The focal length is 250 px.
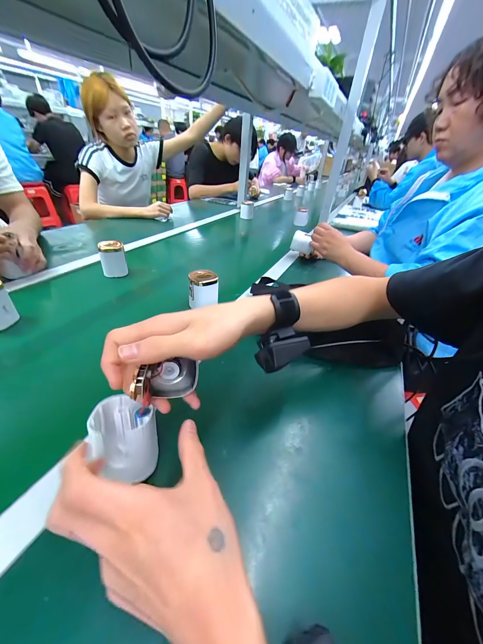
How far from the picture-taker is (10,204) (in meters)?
0.738

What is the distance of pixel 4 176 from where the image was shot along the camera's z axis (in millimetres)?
705

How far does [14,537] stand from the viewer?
0.699 feet

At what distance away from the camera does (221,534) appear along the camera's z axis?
0.556 ft

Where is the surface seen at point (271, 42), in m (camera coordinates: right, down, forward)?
(0.048, -0.457, 0.414)

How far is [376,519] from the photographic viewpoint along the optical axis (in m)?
0.255

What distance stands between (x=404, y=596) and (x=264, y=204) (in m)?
1.647

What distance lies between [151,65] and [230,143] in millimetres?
1061

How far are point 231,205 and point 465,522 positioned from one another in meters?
1.426

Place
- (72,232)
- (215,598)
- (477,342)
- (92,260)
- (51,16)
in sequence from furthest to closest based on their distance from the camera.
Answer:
(72,232) → (92,260) → (51,16) → (477,342) → (215,598)

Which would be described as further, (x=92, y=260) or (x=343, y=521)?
(x=92, y=260)

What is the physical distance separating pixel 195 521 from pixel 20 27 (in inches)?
34.30

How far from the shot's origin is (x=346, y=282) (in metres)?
0.340

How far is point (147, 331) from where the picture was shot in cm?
21.8

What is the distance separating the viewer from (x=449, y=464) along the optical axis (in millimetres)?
233

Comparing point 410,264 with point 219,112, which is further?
point 219,112

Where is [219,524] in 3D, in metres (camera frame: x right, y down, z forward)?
(-0.015, 0.139, 0.173)

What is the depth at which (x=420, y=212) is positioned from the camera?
0.669 m

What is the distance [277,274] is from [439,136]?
0.500m

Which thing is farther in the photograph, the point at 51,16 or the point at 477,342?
the point at 51,16

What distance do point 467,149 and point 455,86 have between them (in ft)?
0.432

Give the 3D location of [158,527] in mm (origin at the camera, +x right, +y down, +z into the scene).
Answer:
(-54, 133, 163)

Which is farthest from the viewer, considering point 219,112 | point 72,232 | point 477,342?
point 219,112
